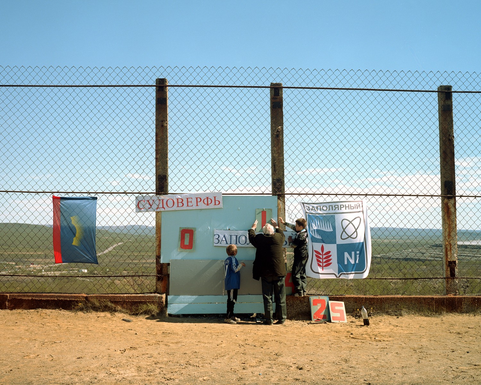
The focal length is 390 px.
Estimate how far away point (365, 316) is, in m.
6.08
